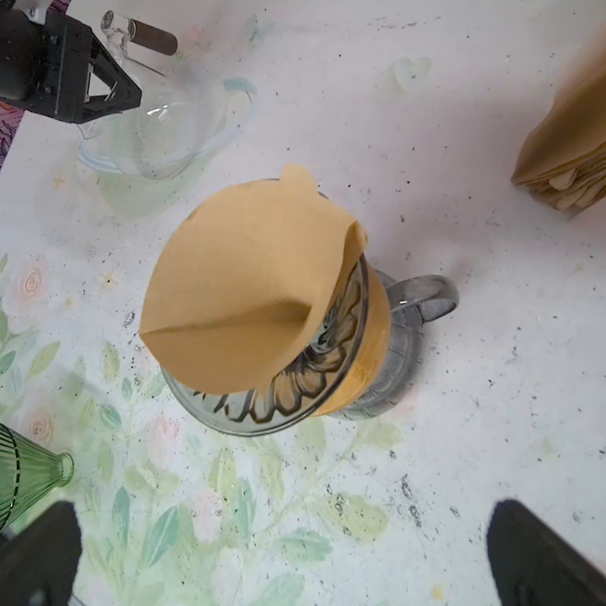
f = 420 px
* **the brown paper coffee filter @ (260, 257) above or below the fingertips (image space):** above
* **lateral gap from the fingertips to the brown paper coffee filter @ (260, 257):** 0.010 metres left
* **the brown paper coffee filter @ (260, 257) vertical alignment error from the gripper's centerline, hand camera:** 0.001 metres up
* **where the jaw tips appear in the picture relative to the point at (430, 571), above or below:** above
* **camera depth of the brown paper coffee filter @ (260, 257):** 0.216 metres
